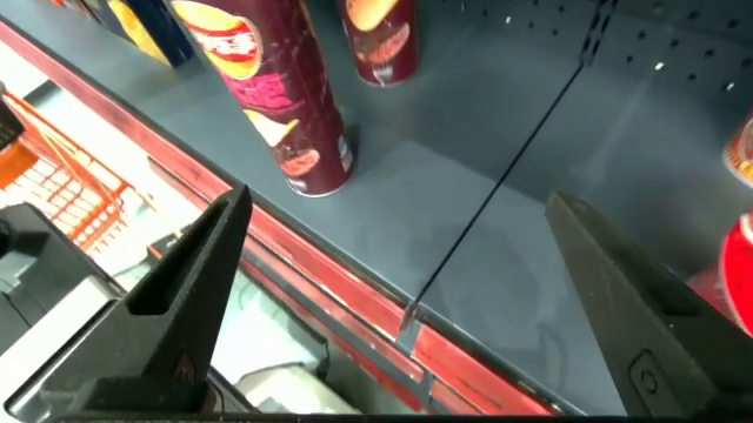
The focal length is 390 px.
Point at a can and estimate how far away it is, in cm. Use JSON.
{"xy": [254, 37], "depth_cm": 20.4}
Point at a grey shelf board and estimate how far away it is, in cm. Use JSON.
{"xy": [639, 128], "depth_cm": 33.5}
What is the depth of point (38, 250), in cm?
48.1
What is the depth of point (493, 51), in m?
0.402
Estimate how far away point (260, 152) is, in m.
0.381
